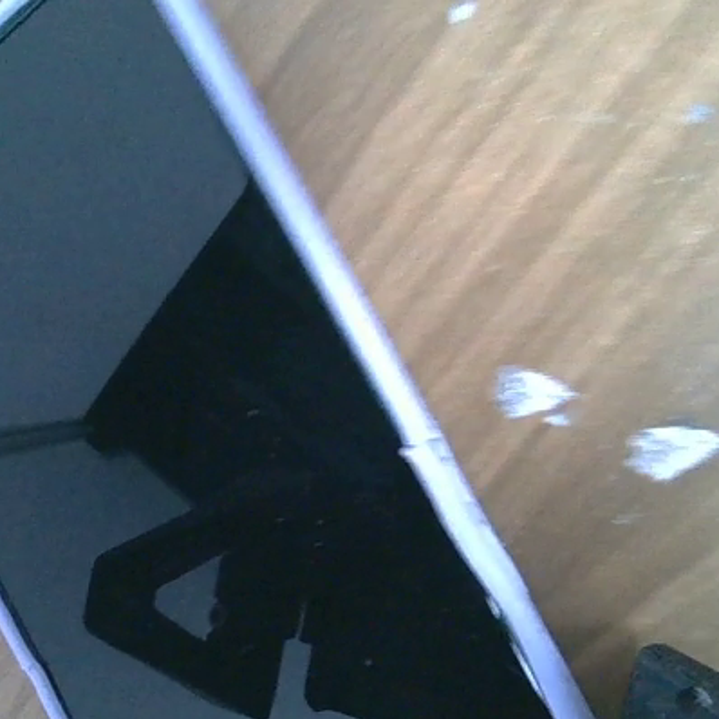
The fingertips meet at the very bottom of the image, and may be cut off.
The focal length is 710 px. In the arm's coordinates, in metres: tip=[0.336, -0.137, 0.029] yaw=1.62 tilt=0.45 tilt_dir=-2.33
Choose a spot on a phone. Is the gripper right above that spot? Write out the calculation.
Phone: at (252, 586)
Going straight down, the gripper lands at: (318, 646)
Error right in the picture ≈ -0.012 m
Error up in the picture ≈ 0.010 m
Picture right, in the arm's axes = (cos(yaw), sin(yaw)) = (cos(1.62), sin(1.62)) = (-0.049, 0.999)
Picture up, in the arm's axes = (-sin(yaw), cos(yaw)) = (-0.999, -0.049)
Move = error right × picture right + error up × picture up = -0.012 × (-0.049, 0.999) + 0.010 × (-0.999, -0.049) = (-0.009, -0.012) m
Goal = tip + move = (0.336, -0.137) + (-0.009, -0.012) = (0.327, -0.149) m
Distance to move = √((-0.009)² + (-0.012)²) = 0.015 m
Lined up (within 0.02 m)? 0.015 < 0.02, so yes
